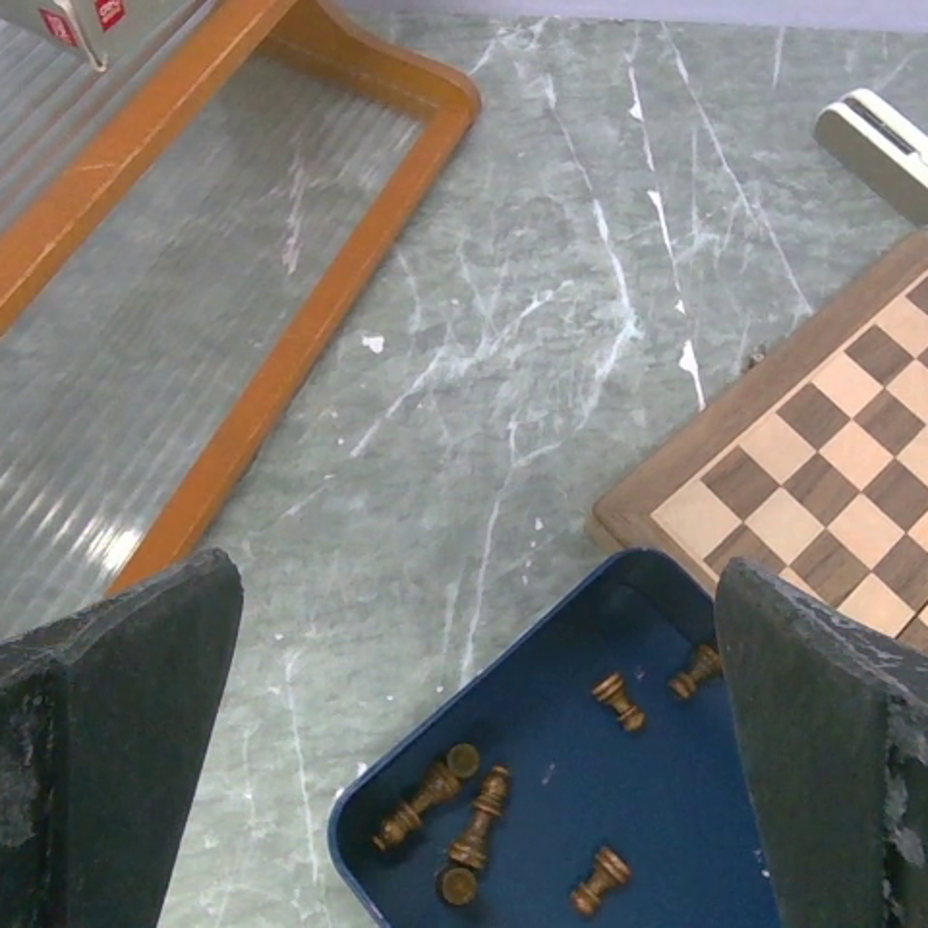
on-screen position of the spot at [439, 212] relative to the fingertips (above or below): above
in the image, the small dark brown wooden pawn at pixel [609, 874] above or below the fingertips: below
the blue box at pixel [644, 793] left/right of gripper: right
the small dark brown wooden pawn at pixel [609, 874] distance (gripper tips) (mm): 258
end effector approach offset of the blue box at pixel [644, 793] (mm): 44
